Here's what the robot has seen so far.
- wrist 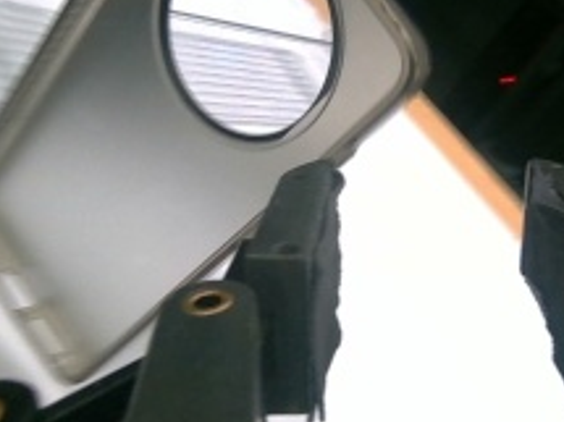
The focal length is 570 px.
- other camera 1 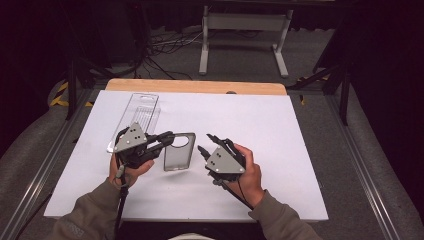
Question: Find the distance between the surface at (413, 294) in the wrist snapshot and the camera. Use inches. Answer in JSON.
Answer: {"estimate_in": 13.6}

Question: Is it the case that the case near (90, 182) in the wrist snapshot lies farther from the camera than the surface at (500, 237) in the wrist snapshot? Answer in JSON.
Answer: {"estimate": false}

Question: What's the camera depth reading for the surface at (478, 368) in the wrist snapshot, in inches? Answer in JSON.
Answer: {"estimate_in": 12.9}

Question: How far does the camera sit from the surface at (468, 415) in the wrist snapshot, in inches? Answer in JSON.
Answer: {"estimate_in": 11.8}

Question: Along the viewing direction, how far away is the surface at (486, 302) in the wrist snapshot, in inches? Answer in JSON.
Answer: {"estimate_in": 14.7}

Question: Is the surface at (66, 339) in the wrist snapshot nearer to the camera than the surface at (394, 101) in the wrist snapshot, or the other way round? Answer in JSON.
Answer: {"estimate": "surface at (394, 101) in the wrist snapshot"}

